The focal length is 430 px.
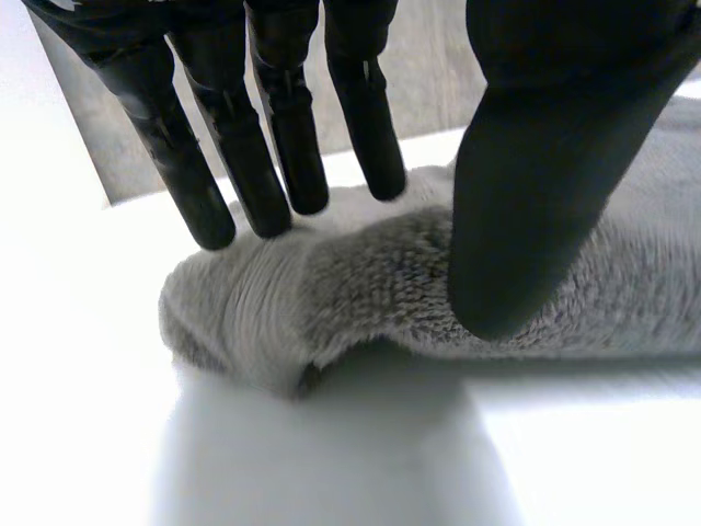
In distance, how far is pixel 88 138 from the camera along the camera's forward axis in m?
0.661

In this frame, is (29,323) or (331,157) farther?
(331,157)

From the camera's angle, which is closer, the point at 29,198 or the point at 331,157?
the point at 29,198

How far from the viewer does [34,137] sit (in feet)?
1.767

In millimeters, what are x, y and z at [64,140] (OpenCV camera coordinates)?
(-404, -177, 599)

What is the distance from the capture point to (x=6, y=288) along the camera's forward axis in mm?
389

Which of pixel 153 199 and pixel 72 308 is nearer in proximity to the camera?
pixel 72 308

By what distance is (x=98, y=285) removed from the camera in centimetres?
34.6

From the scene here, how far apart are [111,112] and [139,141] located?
0.184 feet

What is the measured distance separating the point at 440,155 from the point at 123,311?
44.3 cm

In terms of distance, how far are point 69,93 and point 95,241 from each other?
0.304 m

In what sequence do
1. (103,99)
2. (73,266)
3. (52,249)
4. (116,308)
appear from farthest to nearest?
(103,99) > (52,249) > (73,266) > (116,308)

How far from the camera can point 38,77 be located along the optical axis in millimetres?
574

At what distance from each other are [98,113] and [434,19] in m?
0.532

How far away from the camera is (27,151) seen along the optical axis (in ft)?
1.700

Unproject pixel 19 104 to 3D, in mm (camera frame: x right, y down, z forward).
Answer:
(-409, -199, 524)

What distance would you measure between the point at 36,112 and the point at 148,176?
0.171 meters

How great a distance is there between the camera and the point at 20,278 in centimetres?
41.0

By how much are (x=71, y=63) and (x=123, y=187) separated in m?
0.188

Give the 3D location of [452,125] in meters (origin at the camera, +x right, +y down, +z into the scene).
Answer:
(0.168, -0.235, 0.713)

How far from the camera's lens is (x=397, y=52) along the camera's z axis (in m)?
0.660

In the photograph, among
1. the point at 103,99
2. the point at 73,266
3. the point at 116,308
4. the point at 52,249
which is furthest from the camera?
the point at 103,99

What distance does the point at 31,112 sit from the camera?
54.2 centimetres
